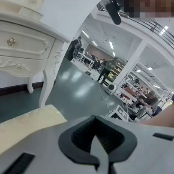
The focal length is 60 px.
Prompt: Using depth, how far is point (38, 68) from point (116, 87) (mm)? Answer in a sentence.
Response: The Euclidean distance from point (38, 68) to point (116, 87) measures 1965 millimetres.

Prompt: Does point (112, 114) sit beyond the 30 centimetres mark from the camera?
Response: no

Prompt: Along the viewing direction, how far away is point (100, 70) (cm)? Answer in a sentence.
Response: Point (100, 70) appears at a camera distance of 538.4 centimetres.

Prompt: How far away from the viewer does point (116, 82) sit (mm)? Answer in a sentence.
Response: The distance between the lens and point (116, 82) is 2120 millimetres.

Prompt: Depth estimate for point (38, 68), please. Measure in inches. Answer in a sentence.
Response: In this image, the depth of point (38, 68) is roughly 11.9 inches.

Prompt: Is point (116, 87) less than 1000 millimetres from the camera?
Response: no

